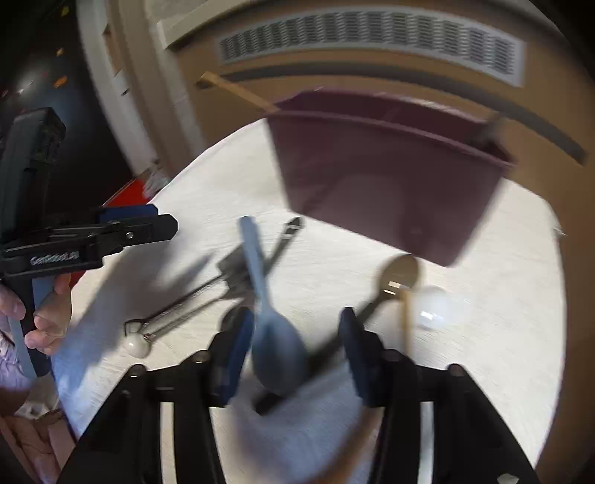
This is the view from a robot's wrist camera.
**Question:** How far is the light blue spoon @ (271, 328) from where the picture was taken? Answer in meters.
**Answer:** 0.149 m

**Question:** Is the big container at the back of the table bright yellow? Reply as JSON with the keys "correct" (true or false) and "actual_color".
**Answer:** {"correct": false, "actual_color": "dark purple"}

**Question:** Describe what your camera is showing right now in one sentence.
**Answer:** Several kitchen utensils lie on a white surface in front of a container, with black gripper fingers in the foreground and a person's hand holding another black device at the left.

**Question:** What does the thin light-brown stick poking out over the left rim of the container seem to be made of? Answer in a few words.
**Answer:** Wood, it seems

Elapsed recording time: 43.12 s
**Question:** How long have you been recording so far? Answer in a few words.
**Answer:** 43.12 s

